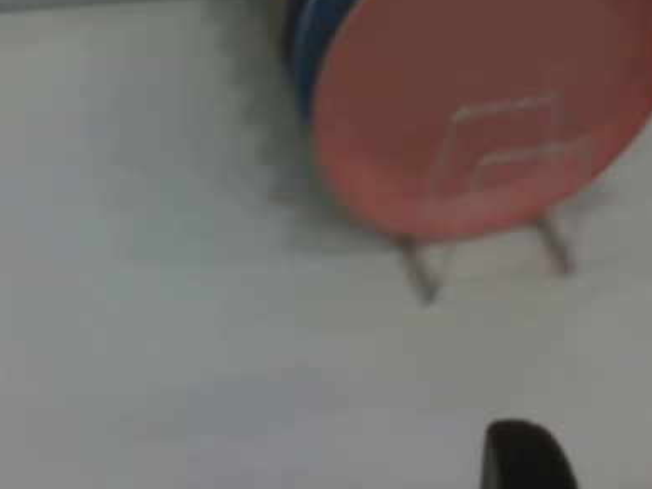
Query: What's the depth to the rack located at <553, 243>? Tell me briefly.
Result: That's 605 millimetres.
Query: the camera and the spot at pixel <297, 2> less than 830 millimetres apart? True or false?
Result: true
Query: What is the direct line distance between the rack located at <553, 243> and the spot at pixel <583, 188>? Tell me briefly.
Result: Around 36 millimetres.
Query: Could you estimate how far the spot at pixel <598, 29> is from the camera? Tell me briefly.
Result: Roughly 547 millimetres.
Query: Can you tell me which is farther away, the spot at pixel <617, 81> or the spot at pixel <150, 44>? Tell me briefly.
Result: The spot at pixel <150, 44> is further.
